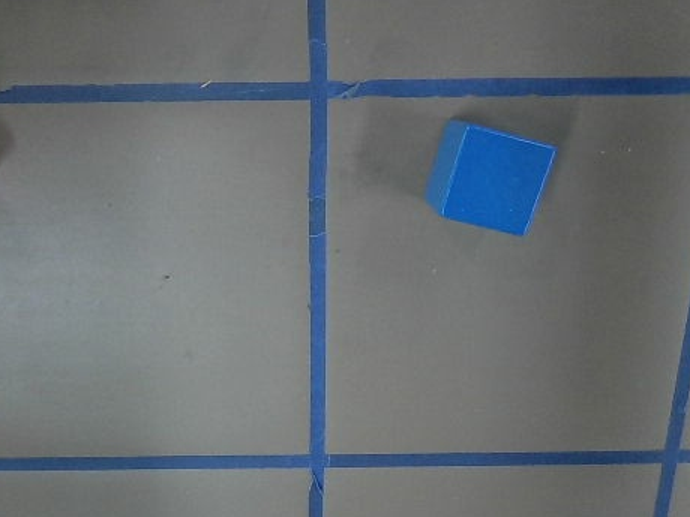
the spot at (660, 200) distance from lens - 43 centimeters
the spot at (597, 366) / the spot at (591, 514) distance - 11 centimeters
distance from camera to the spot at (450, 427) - 46 centimeters
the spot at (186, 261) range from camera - 42 centimeters
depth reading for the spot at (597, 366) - 46 centimeters
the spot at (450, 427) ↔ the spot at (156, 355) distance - 20 centimeters
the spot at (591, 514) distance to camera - 49 centimeters
